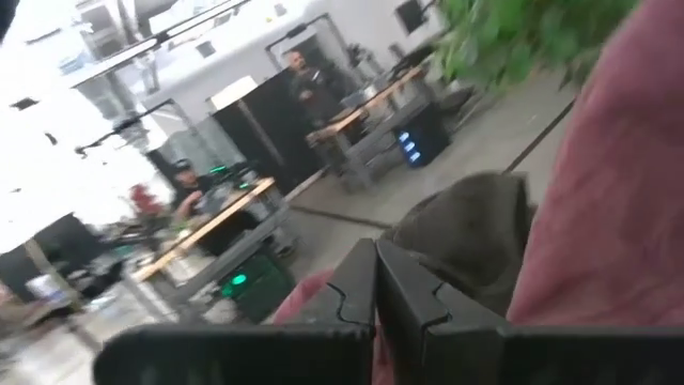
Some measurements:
- viewer distance to the point at (229, 231): 2.90 m
- the point at (360, 282) depth from viewpoint: 0.07 m
- the point at (502, 26) z distance from camera: 0.37 m
- depth at the point at (266, 99): 3.98 m
